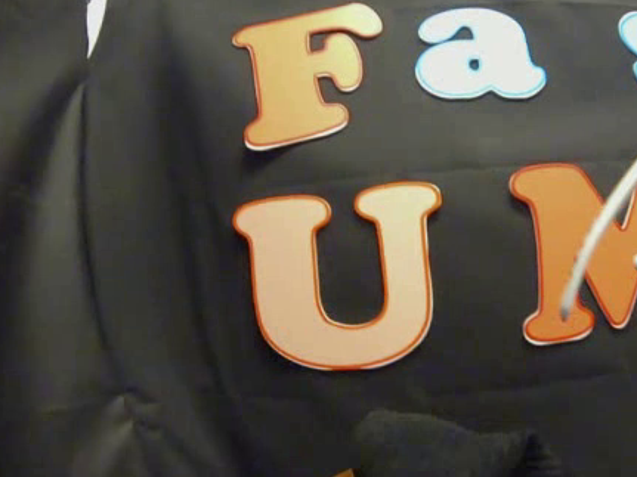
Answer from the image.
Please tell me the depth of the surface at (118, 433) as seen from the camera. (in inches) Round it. Maybe 27 in.
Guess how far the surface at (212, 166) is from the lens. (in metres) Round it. 0.81 m.
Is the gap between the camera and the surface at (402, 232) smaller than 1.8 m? Yes.
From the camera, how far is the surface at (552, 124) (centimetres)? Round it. Roughly 70 cm from the viewpoint.
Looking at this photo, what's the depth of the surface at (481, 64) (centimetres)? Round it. That's 73 cm.
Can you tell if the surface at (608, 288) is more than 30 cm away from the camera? Yes.
